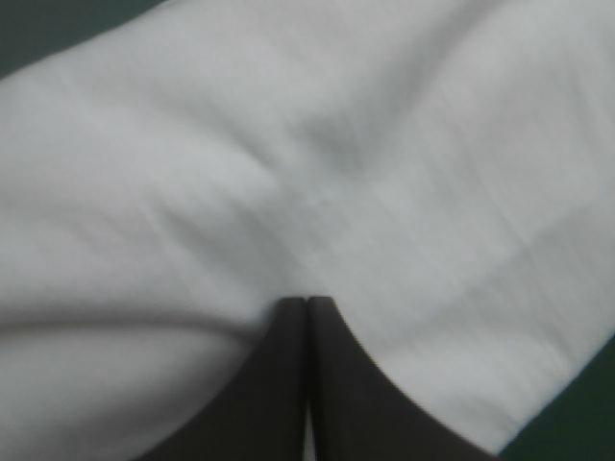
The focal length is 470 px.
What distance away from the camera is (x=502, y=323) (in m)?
0.144

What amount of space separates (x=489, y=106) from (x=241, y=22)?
7.4 centimetres

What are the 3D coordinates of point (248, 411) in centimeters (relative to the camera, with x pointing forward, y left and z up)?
(7.1, 0.8, -3.0)

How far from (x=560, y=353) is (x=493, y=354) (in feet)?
0.087

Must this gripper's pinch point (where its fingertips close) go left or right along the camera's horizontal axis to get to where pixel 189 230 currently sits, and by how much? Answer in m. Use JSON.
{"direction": "left", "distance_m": 0.027}

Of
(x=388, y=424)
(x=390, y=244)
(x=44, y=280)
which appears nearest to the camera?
(x=388, y=424)

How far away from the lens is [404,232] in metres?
0.131

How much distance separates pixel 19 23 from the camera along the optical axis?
0.102 metres

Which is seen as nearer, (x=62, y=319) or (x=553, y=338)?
(x=62, y=319)

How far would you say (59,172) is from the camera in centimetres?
9.8

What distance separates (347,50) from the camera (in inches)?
4.73

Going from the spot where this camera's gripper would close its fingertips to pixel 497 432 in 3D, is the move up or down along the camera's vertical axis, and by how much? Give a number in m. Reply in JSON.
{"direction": "down", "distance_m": 0.037}

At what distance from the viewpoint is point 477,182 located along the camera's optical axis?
5.26 inches

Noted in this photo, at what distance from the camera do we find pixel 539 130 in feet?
0.480

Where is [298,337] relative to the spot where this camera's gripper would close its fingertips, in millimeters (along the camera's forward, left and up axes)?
(-25, 3, 5)

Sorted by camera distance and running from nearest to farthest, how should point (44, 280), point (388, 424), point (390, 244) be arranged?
point (388, 424) < point (44, 280) < point (390, 244)

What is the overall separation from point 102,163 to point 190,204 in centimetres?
2.0

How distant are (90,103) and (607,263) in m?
0.160

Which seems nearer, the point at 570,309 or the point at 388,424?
the point at 388,424

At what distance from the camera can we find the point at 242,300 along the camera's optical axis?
4.43 inches

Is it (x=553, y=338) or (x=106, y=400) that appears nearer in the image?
(x=106, y=400)

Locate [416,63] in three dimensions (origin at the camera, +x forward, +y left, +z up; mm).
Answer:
(129, -30, 39)

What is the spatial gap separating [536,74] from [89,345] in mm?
141

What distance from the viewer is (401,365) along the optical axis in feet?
0.431

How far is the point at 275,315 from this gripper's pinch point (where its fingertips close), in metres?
0.011

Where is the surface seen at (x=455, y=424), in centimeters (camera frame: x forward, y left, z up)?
(13.3, -4.2, -6.1)
